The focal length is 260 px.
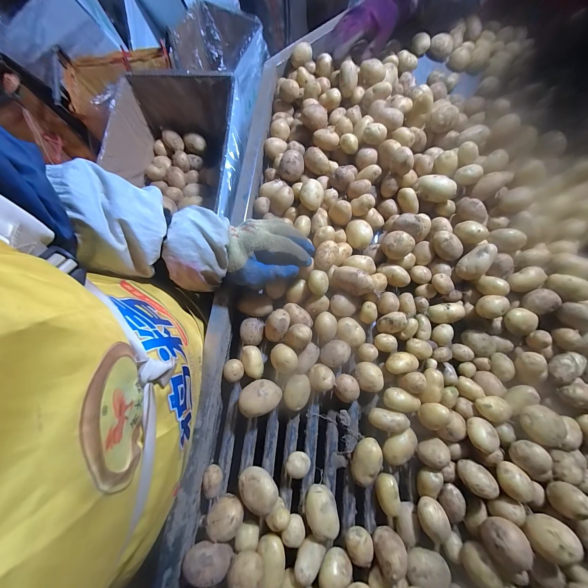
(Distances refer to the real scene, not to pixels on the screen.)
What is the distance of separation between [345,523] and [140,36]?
1.589 metres

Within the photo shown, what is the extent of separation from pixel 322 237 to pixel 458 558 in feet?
1.555

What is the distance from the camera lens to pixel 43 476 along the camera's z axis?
4.28 inches

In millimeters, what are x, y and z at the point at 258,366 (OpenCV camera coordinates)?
(-54, 111, 391)

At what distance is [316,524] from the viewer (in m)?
0.324

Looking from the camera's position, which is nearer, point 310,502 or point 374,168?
point 310,502

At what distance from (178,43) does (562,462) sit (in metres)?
1.349

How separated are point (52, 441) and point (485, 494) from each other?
17.67 inches

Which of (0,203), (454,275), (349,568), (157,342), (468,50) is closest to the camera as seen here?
(0,203)

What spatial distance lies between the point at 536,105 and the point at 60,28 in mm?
1213

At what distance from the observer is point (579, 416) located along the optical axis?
1.215 feet

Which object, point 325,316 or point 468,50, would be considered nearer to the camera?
point 325,316

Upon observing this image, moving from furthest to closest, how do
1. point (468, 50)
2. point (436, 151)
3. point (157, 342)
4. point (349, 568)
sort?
point (468, 50) > point (436, 151) > point (349, 568) > point (157, 342)

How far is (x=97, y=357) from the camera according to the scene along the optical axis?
14.3cm

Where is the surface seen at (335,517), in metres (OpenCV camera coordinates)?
(0.054, 0.290, 0.333)

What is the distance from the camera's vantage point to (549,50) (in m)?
0.607

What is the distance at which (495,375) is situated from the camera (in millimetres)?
401

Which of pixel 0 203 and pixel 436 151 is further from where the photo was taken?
pixel 436 151

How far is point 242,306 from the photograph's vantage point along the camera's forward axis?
41.1cm

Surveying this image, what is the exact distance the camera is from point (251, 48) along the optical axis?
0.828 m

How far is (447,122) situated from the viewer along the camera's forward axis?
46.5 centimetres

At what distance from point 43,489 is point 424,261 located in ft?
1.653

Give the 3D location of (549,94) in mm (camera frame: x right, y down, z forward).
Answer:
(600, -469, 601)
